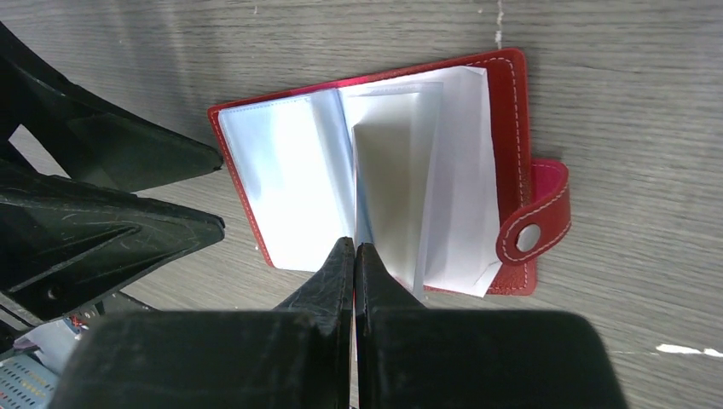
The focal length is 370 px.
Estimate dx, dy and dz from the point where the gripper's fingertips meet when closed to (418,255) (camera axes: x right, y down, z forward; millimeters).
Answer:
(26, 4, 8)

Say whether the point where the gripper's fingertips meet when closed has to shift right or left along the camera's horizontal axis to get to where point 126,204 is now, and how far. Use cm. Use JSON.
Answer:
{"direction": "left", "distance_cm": 9.5}

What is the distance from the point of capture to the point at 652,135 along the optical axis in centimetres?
12.0

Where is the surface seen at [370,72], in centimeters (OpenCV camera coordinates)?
(0.3, -5.6, 15.4)

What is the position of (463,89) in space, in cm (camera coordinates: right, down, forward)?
(3.6, -4.2, 13.2)

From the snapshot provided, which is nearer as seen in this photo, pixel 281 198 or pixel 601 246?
pixel 601 246

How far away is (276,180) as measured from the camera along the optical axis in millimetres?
187

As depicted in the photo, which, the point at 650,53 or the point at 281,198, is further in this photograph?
the point at 281,198

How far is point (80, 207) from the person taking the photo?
0.14 metres

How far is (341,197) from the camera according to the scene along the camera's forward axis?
17.4 cm

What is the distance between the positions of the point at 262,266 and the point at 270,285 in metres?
0.02

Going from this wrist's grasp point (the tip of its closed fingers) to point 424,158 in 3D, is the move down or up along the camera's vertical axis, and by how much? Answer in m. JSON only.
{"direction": "up", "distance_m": 0.036}

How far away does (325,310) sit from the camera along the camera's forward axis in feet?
0.26

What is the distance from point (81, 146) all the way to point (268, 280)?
0.438 feet

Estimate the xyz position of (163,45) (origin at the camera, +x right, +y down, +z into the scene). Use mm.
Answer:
(-110, -88, 201)

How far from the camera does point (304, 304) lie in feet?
0.27

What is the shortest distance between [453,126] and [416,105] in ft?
0.05

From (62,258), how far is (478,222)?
17.0 cm

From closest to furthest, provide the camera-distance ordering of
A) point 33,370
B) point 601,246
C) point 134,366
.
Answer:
point 134,366 < point 601,246 < point 33,370

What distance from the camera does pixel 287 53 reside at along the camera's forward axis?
168 mm

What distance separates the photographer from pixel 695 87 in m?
0.11

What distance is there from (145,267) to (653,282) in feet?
0.70

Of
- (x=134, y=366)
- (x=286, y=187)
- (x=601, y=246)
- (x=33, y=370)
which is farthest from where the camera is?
(x=33, y=370)

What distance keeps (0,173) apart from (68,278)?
52mm

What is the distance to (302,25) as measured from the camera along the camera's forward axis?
0.520 feet

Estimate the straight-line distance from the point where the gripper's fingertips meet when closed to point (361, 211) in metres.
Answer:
0.02

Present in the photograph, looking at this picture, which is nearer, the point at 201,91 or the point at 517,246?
the point at 517,246
